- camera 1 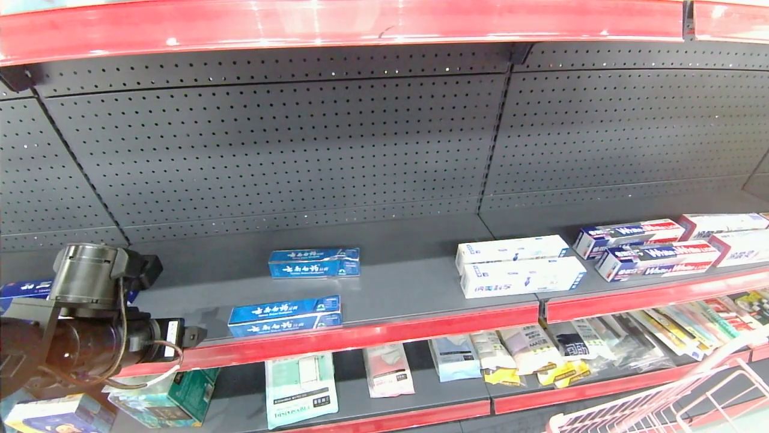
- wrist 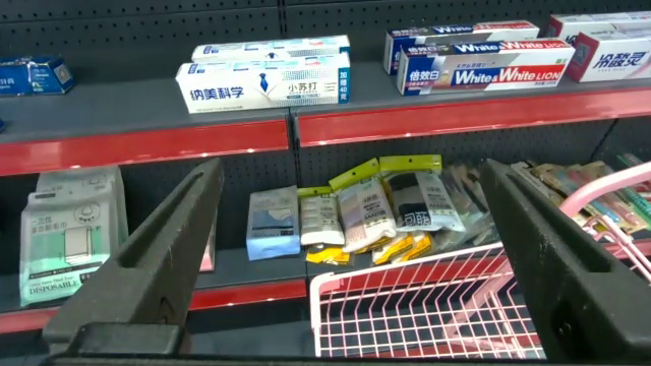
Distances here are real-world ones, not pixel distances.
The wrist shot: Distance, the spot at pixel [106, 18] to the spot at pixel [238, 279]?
56.1 cm

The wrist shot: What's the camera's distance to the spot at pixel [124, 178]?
84.3 cm

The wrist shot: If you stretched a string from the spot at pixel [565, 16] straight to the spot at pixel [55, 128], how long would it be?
75.7 cm

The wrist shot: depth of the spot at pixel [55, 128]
42.1 cm

